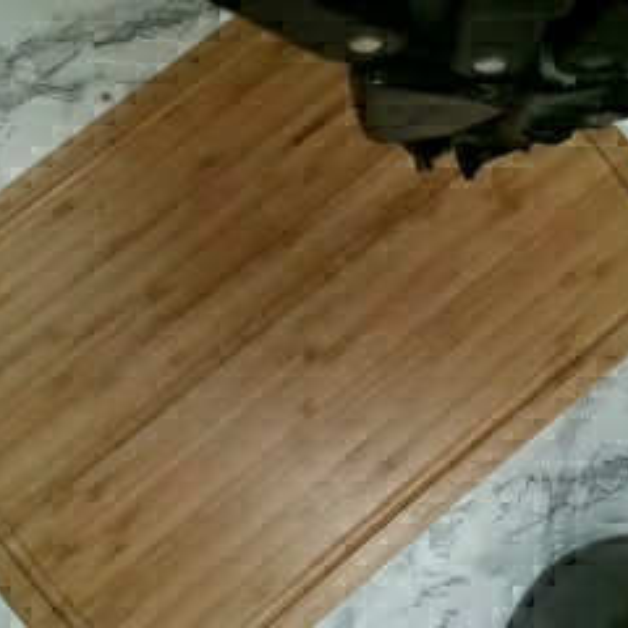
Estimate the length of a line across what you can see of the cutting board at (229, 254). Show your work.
Real size ≈ 29.8 cm
Opposite edges: (118, 105), (430, 522)
Size in the image = √((430 − 118)² + (522 − 105)²) = 521 px
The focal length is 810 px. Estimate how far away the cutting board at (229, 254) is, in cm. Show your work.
Depth = focal length × real size ÷ size in the image = 810 × 29.8 ÷ 521 = 46.3 cm
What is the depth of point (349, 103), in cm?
47.2
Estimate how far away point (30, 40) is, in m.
0.500
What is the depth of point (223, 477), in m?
0.434
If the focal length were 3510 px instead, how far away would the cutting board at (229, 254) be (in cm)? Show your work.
Depth = focal length × real size ÷ size in the image = 3510 × 29.8 ÷ 521 = 200.8 cm
